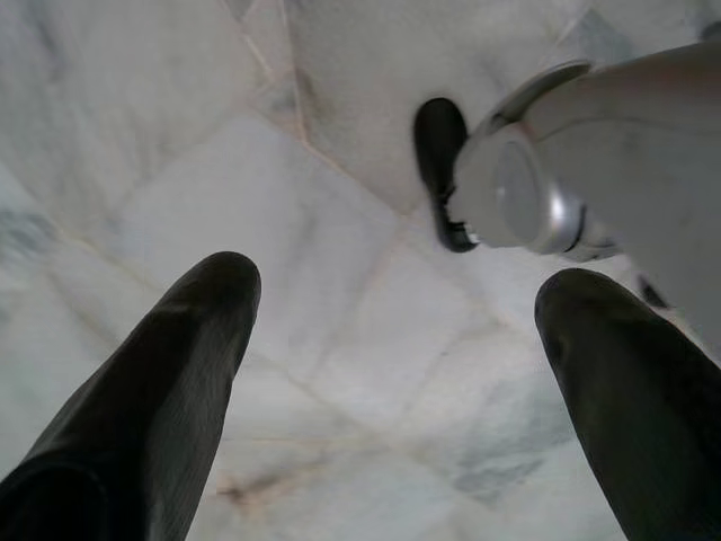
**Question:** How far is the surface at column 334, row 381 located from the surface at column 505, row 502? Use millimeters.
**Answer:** 322

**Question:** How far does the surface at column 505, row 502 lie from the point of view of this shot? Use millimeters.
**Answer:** 688

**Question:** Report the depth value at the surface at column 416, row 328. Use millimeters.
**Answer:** 634

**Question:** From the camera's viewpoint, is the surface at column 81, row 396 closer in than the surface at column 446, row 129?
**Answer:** Yes.

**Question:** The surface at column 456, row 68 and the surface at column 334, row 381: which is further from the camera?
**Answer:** surface at column 334, row 381

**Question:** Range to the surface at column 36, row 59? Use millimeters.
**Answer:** 586

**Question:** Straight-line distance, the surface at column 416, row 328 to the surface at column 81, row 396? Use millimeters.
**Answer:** 588

